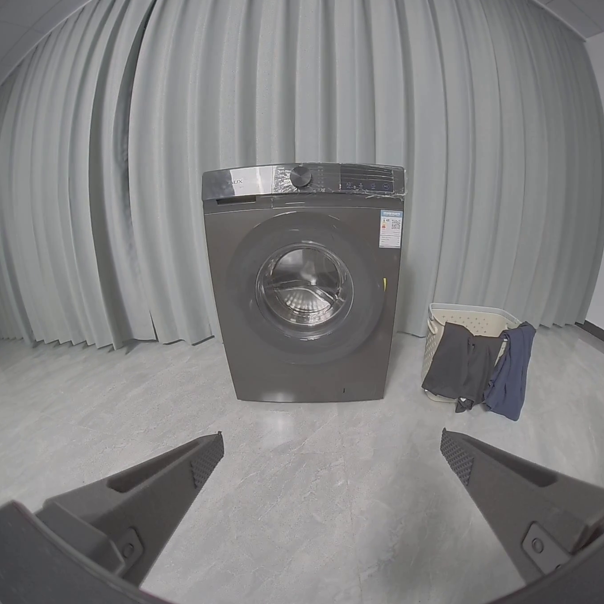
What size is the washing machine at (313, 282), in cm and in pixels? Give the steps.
Physical size ~ 58.1 cm
Opposite edges: (212, 282), (397, 282)
Size in the image = 397 - 212 = 185 px
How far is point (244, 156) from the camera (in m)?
0.947
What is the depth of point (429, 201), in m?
1.080
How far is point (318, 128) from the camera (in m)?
0.901
